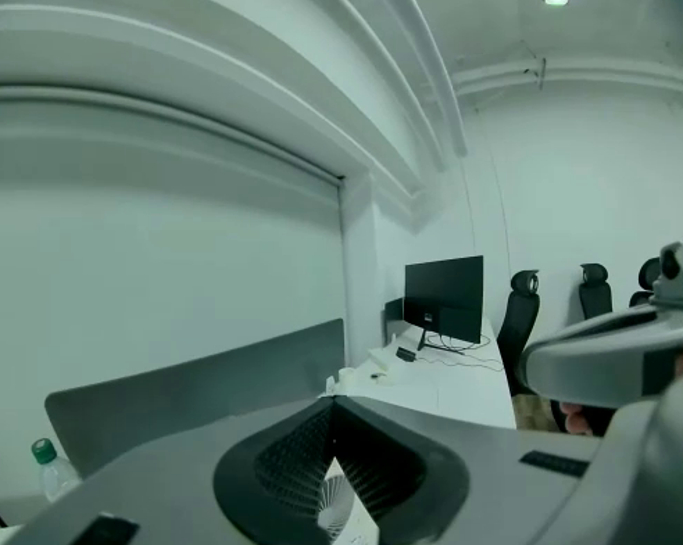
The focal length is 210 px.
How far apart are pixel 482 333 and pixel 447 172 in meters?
1.539

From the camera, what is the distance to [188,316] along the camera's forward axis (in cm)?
53.9

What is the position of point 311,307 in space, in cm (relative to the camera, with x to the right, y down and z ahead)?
(-14.5, 16.8, 99.8)

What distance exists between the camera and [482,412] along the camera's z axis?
0.460 metres

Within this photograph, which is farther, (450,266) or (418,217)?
(418,217)

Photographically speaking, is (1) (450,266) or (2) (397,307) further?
(2) (397,307)

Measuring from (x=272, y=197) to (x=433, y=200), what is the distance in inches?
65.26

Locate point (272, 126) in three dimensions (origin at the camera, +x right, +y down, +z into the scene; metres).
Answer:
(-0.274, -0.612, 0.764)

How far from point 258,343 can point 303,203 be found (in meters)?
0.763

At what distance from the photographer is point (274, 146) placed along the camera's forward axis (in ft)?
2.795

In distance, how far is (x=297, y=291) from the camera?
93.3 cm

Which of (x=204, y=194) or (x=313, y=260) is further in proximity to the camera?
(x=313, y=260)

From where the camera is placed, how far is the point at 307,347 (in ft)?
1.945

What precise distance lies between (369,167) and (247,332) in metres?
1.118

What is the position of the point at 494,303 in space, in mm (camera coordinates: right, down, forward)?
(1371, 245, 1642)

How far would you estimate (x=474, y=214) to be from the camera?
1766 millimetres

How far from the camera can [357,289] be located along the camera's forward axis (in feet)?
3.981

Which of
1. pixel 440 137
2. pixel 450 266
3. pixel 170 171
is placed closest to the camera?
pixel 170 171

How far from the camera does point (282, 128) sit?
78.3 cm

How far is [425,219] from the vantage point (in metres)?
1.980

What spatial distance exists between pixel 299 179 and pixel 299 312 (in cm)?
65.9

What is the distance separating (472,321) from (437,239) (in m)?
1.299

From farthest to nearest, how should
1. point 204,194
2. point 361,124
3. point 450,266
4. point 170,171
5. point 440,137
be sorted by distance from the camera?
point 440,137, point 361,124, point 450,266, point 204,194, point 170,171
